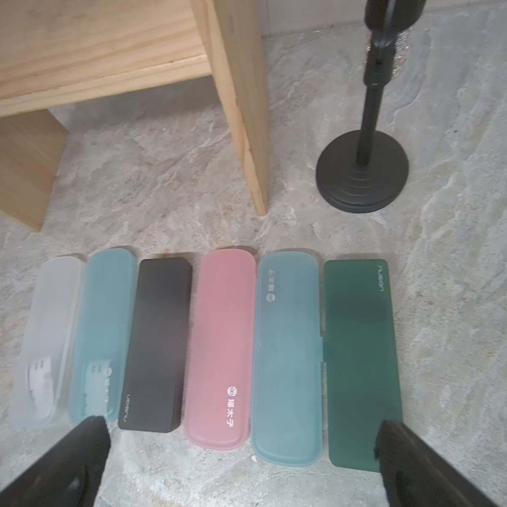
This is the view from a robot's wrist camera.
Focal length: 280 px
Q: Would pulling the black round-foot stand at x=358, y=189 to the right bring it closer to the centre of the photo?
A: no
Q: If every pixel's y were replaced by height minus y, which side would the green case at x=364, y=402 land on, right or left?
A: right
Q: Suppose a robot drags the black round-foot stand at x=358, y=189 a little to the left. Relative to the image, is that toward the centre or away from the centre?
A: toward the centre
